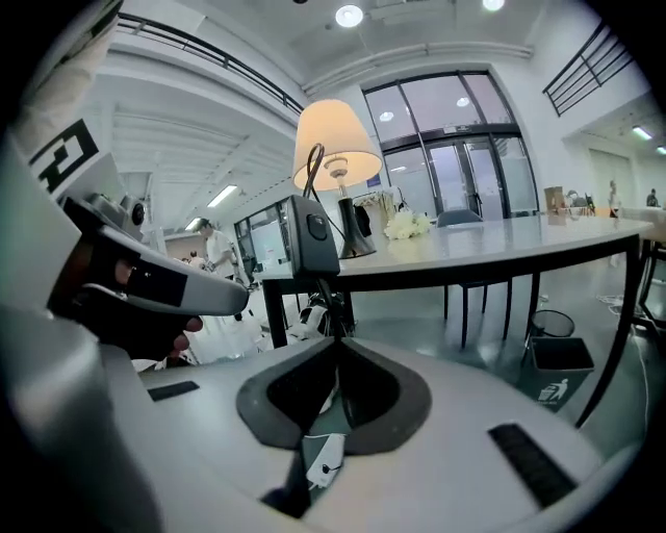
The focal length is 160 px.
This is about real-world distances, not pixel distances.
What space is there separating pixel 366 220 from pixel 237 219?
450.7 centimetres

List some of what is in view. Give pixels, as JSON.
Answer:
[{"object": "lamp cord", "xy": [330, 307]}]

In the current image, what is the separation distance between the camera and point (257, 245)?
202.75 inches

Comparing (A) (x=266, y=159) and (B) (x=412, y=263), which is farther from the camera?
(A) (x=266, y=159)

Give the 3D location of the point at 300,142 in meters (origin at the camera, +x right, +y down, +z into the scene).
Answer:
(-0.083, -0.265, 0.298)

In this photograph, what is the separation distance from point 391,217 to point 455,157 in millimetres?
2081

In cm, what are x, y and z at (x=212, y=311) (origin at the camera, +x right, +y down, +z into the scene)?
(-7.5, 3.1, 7.8)

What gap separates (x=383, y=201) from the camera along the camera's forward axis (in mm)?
2999

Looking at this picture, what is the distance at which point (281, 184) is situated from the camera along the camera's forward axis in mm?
4075

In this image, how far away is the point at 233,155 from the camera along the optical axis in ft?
6.951

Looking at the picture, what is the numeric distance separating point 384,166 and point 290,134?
2087mm

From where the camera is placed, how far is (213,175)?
8.022ft

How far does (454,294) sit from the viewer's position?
1375 millimetres

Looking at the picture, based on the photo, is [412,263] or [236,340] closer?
[412,263]

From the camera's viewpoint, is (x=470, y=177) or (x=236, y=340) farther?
(x=470, y=177)

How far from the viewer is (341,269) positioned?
251 mm

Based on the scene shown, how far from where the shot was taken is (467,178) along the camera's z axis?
8.366ft

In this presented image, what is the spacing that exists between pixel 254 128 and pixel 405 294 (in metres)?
2.762
